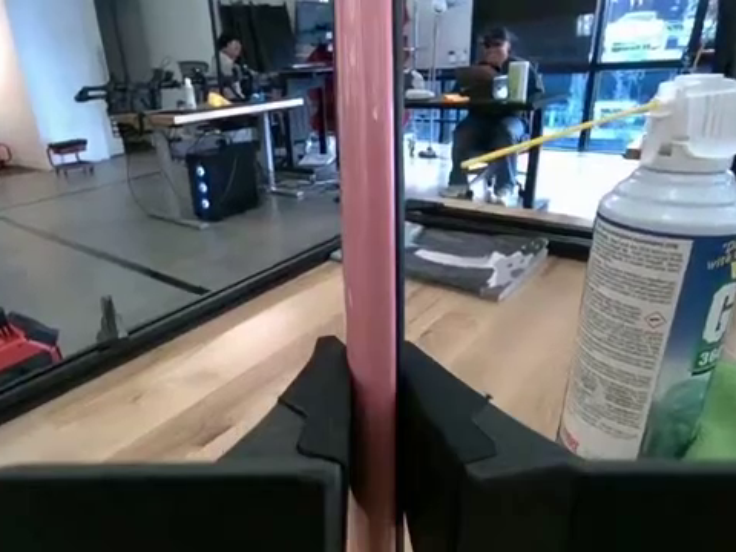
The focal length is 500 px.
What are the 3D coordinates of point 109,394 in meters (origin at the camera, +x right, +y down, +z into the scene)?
(-0.205, 0.094, 0.374)

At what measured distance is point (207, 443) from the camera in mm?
325

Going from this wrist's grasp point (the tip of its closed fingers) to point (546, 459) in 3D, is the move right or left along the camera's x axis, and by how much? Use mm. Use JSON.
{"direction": "right", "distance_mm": 21}

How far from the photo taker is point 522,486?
5.1 centimetres

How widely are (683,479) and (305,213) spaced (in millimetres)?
3944

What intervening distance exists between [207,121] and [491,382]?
3.75 metres

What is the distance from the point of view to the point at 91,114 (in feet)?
17.14

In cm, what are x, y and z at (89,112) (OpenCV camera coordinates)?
(-306.8, -180.3, 520.8)

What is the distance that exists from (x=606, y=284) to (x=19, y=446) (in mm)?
383

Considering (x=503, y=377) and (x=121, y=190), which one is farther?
(x=121, y=190)

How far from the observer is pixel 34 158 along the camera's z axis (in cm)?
507.2

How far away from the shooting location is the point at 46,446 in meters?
0.32

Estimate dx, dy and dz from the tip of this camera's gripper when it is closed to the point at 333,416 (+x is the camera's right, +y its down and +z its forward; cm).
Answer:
(-0.6, 0.0, -3.9)

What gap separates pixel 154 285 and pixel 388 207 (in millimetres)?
2908

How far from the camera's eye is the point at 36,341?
1375 millimetres

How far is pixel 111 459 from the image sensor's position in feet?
1.02

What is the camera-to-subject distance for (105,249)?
129.23 inches

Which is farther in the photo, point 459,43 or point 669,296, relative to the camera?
point 459,43

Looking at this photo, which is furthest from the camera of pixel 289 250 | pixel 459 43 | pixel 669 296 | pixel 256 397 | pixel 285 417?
pixel 459 43

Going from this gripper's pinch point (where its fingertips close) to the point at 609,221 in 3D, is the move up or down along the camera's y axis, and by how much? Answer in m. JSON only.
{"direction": "up", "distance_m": 0.046}

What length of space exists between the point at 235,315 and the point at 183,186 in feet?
12.39

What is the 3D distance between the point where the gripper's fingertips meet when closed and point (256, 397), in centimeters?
28.5

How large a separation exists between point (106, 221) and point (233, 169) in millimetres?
1161

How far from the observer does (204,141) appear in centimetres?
379.4

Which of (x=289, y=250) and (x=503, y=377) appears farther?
(x=289, y=250)

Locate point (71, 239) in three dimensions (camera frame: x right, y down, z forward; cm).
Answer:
(-221.6, -27.0, 351.3)

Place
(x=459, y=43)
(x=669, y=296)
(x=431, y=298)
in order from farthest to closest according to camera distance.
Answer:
(x=459, y=43), (x=431, y=298), (x=669, y=296)
